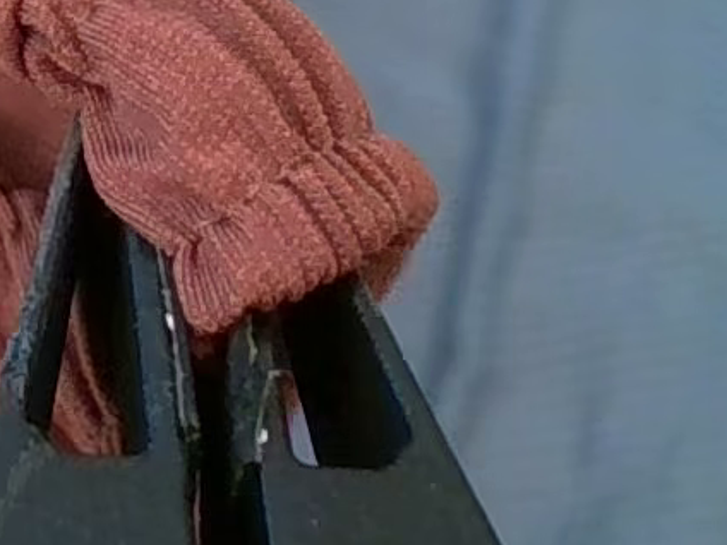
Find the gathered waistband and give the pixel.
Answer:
(228, 139)

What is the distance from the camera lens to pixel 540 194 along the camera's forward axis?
0.46 meters

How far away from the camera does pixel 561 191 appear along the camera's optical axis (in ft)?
1.49

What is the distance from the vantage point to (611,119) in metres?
0.47

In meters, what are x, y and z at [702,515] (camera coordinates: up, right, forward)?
(-0.076, 0.103, 0.401)

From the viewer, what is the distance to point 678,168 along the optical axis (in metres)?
0.46

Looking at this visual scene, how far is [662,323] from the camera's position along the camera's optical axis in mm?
431

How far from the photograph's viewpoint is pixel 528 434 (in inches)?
16.32

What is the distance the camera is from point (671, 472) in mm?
407

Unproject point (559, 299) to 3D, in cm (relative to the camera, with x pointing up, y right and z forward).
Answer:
(-0.9, 6.8, 43.8)

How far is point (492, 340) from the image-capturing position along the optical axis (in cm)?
43.2
